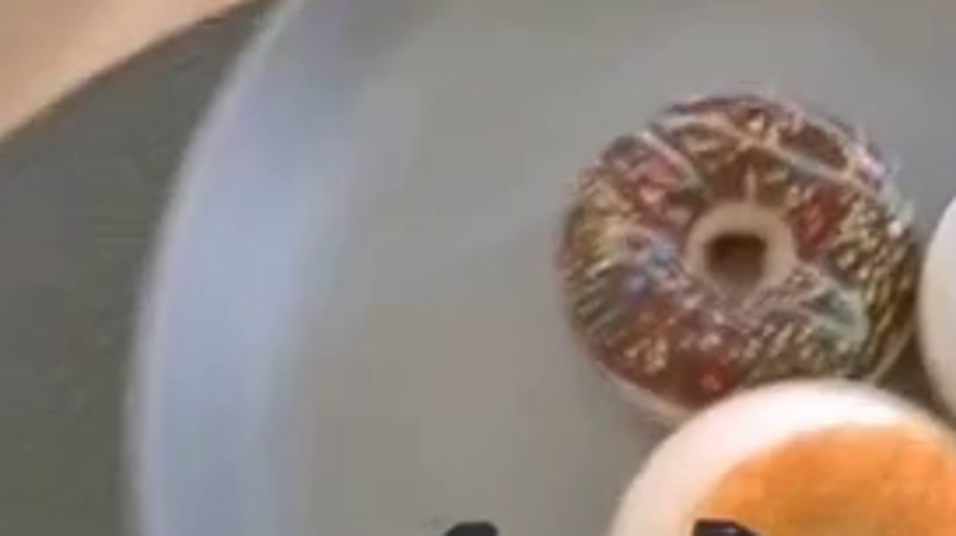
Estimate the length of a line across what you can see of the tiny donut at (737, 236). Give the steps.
Actual size ≈ 4.6 cm
Edge pixels: (566, 288), (907, 209)
Apparent size = √((907 − 566)² + (288 − 209)²) = 350 px
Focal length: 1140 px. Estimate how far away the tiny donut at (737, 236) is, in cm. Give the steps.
Distance = focal length × actual size / apparent size = 1140 × 4.6 / 350 = 15.0 cm
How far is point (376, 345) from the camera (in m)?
0.17
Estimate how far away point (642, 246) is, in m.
0.15
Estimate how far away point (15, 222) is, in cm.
18.4
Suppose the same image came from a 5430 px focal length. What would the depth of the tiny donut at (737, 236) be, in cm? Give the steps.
Distance = focal length × actual size / apparent size = 5430 × 4.6 / 350 = 71.4 cm
